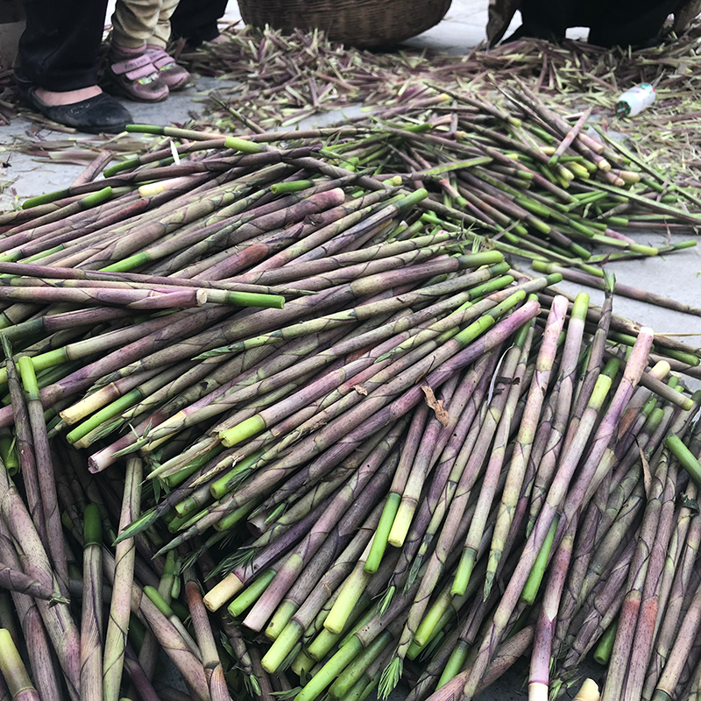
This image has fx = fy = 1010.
distance from camera to the black shoe at (80, 111) in cm? -> 188
How far away from the viewer does the pink sandal at (137, 75) sit in cm? -> 201
What does the black shoe at (80, 111) measure lengthwise in cm? -> 21
